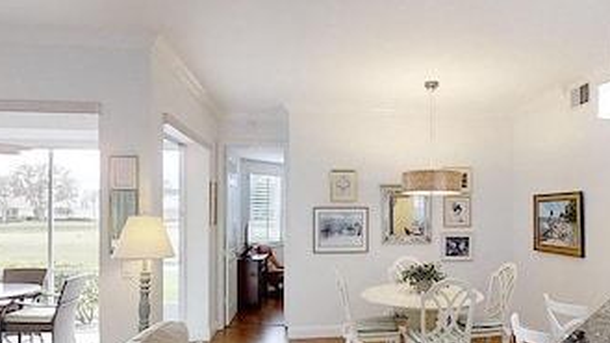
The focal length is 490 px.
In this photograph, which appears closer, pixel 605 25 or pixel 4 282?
pixel 605 25

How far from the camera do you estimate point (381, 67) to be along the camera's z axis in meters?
4.16

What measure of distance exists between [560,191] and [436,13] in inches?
106

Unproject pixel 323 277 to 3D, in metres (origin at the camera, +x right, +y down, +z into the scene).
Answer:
(0.24, 1.24, 5.65)

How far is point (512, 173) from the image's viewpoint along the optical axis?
18.9 ft

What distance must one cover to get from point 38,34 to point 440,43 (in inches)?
109

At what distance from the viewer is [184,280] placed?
572 centimetres

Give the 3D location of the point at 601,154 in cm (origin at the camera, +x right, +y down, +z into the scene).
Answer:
(258, -15, 401)

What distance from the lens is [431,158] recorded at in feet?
19.0

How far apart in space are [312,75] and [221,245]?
8.97ft

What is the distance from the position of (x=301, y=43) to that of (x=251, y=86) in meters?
1.37

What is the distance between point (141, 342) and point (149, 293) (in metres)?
1.31

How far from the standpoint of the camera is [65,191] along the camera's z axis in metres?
6.88

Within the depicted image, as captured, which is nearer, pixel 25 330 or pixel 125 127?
pixel 125 127

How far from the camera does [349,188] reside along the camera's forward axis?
571 cm

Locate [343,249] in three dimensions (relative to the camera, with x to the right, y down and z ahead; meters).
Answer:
(0.47, 0.92, 5.66)

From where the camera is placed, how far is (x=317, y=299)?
5630mm

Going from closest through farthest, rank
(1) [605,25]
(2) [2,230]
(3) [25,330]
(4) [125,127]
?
(1) [605,25] < (4) [125,127] < (3) [25,330] < (2) [2,230]

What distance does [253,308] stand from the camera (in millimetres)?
7517

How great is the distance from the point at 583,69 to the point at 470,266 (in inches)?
104

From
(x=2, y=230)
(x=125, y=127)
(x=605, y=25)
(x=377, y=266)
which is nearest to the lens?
(x=605, y=25)

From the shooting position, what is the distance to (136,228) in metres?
3.26

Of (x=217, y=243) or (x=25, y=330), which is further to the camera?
(x=217, y=243)
